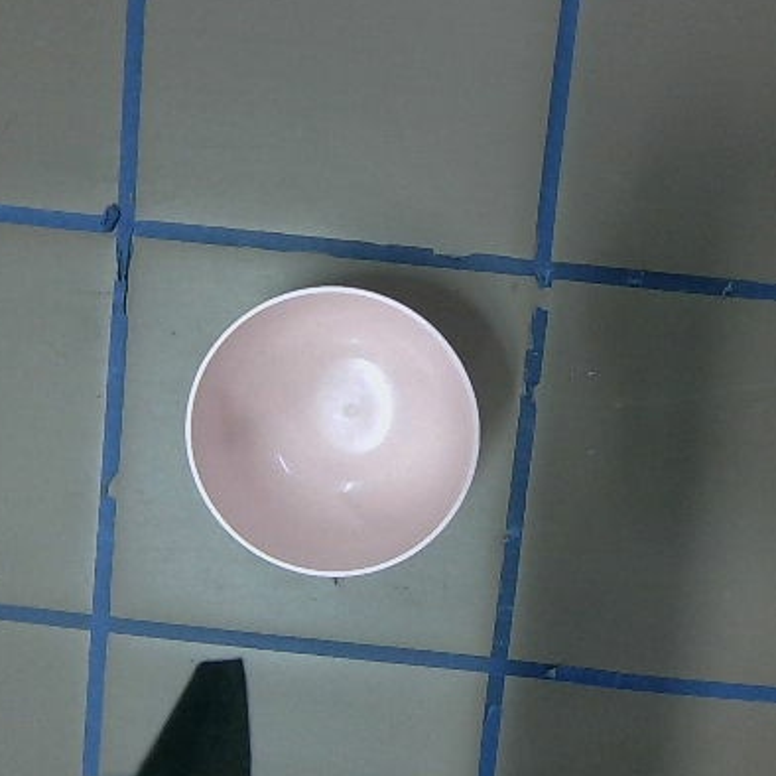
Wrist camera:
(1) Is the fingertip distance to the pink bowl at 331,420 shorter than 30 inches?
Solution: Yes
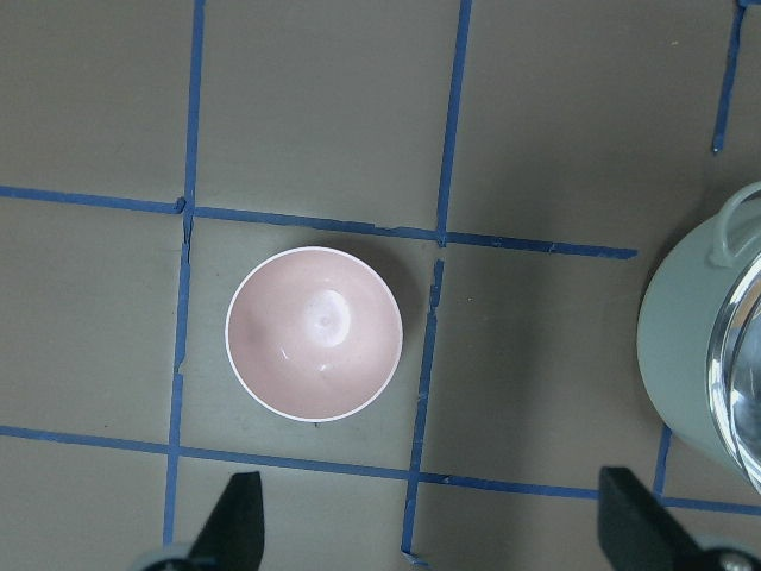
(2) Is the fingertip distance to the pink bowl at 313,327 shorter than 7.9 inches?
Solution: No
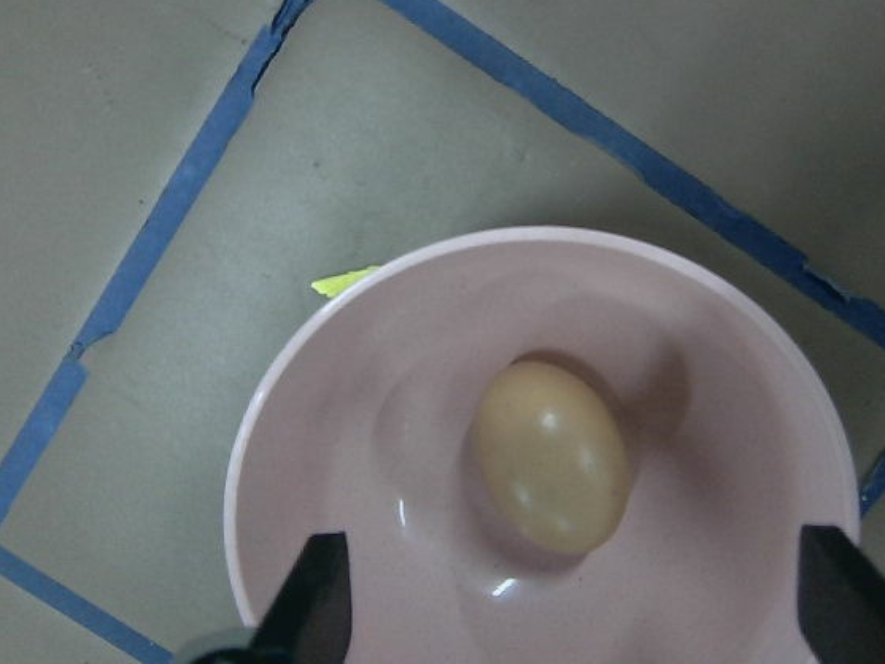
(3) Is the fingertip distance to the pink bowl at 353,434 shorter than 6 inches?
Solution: Yes
